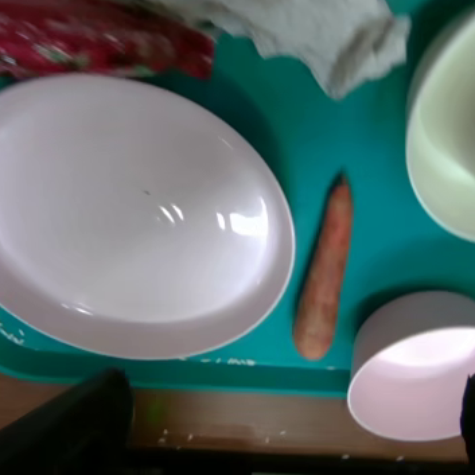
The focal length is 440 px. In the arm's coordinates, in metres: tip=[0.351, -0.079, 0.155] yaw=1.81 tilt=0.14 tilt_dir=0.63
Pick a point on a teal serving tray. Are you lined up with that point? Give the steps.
Teal serving tray: pixel (316, 136)
Going straight down, the gripper lands at: (282, 129)
Error right in the picture ~ 0.018 m
Error up in the picture ~ -0.005 m
Picture right, in the arm's axes = (cos(yaw), sin(yaw)) = (cos(1.81), sin(1.81)) = (-0.237, 0.972)
Picture up, in the arm's axes = (-sin(yaw), cos(yaw)) = (-0.972, -0.237)
Move = error right * picture right + error up * picture up = 0.018 * (-0.237, 0.972) + (-0.005) * (-0.972, -0.237) = (0.001, 0.019) m
Goal = tip + move = (0.351, -0.079) + (0.001, 0.019) = (0.352, -0.060) m
Length of the move = sqrt(0.001**2 + 0.019**2) = 0.019 m
Lined up (within 0.02 m)? 0.019 < 0.02, so yes
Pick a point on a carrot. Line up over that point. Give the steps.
Carrot: pixel (322, 287)
Going straight down, the gripper lands at: (282, 129)
Error right in the picture ~ 0.023 m
Error up in the picture ~ -0.091 m
Picture right, in the arm's axes = (cos(yaw), sin(yaw)) = (cos(1.81), sin(1.81)) = (-0.237, 0.972)
Picture up, in the arm's axes = (-sin(yaw), cos(yaw)) = (-0.972, -0.237)
Move = error right * picture right + error up * picture up = 0.023 * (-0.237, 0.972) + (-0.091) * (-0.972, -0.237) = (0.083, 0.044) m
Goal = tip + move = (0.351, -0.079) + (0.083, 0.044) = (0.434, -0.035) m
Length of the move = sqrt(0.083**2 + 0.044**2) = 0.094 m
Already lined up (within 0.02 m)? 0.094 >= 0.02, so no
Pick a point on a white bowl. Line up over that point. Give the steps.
White bowl: pixel (466, 345)
Going straight down, the gripper lands at: (282, 129)
Error right in the picture ~ 0.137 m
Error up in the picture ~ -0.168 m
Picture right, in the arm's axes = (cos(yaw), sin(yaw)) = (cos(1.81), sin(1.81)) = (-0.237, 0.972)
Picture up, in the arm's axes = (-sin(yaw), cos(yaw)) = (-0.972, -0.237)
Move = error right * picture right + error up * picture up = 0.137 * (-0.237, 0.972) + (-0.168) * (-0.972, -0.237) = (0.131, 0.173) m
Goal = tip + move = (0.351, -0.079) + (0.131, 0.173) = (0.482, 0.094) m
Length of the move = sqrt(0.131**2 + 0.173**2) = 0.217 m
Already lined up (within 0.02 m)? 0.217 >= 0.02, so no
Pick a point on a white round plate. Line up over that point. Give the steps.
White round plate: pixel (116, 217)
Going straight down, the gripper lands at: (282, 129)
Error right in the picture ~ -0.095 m
Error up in the picture ~ -0.050 m
Picture right, in the arm's axes = (cos(yaw), sin(yaw)) = (cos(1.81), sin(1.81)) = (-0.237, 0.972)
Picture up, in the arm's axes = (-sin(yaw), cos(yaw)) = (-0.972, -0.237)
Move = error right * picture right + error up * picture up = -0.095 * (-0.237, 0.972) + (-0.050) * (-0.972, -0.237) = (0.071, -0.080) m
Goal = tip + move = (0.351, -0.079) + (0.071, -0.080) = (0.422, -0.159) m
Length of the move = sqrt(0.071**2 + (-0.080)**2) = 0.107 m
Already lined up (within 0.02 m)? 0.107 >= 0.02, so no
